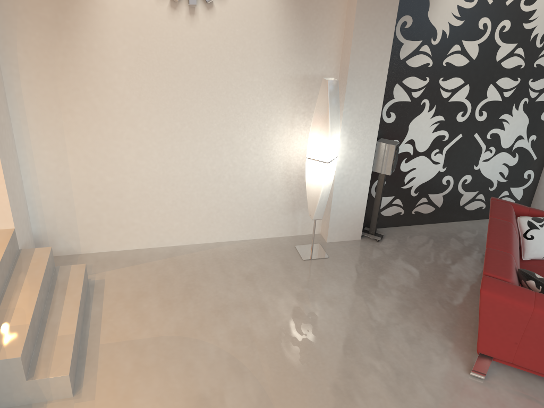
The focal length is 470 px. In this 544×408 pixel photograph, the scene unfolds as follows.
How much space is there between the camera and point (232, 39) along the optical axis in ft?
13.5

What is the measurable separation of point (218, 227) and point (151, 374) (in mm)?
1872

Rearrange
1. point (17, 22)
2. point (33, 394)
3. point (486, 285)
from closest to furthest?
point (33, 394) → point (486, 285) → point (17, 22)

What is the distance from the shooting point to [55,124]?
4.04m

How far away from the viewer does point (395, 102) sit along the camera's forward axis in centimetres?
479

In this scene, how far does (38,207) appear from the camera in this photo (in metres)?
4.32

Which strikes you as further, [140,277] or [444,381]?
[140,277]

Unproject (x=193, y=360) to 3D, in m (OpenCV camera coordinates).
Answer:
(-0.58, 1.15, 3.46)

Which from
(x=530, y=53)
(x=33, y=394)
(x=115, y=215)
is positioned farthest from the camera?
(x=530, y=53)

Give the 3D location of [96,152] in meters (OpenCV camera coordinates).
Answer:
(-1.57, -0.46, 4.24)

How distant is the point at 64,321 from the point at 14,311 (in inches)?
14.0

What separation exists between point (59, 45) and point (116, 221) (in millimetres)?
1651

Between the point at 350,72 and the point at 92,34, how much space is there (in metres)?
2.24

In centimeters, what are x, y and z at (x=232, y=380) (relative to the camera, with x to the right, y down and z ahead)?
(-27, 124, 331)

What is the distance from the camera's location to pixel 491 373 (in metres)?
3.51

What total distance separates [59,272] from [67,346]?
937 mm

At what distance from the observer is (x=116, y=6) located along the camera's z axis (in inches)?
148

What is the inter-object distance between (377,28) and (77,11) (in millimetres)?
2522

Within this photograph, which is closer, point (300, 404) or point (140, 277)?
point (300, 404)

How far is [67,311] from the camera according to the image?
11.7 feet

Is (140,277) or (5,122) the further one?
(140,277)

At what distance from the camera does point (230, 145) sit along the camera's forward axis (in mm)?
4534

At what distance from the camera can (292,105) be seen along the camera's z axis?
451 centimetres
